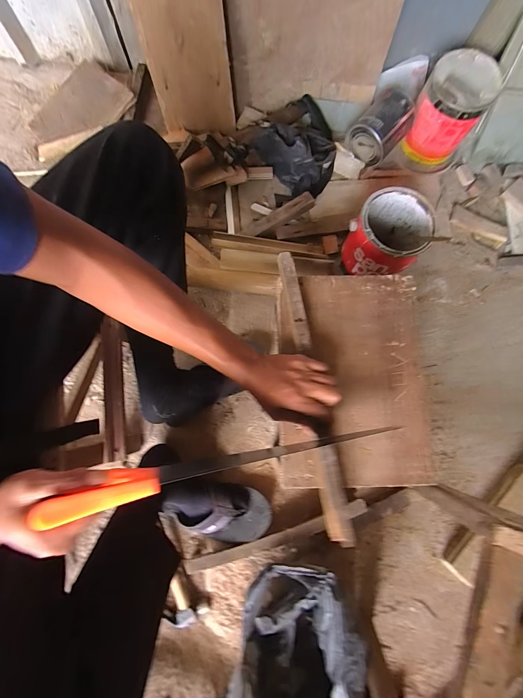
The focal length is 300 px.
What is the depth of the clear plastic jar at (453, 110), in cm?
72.2
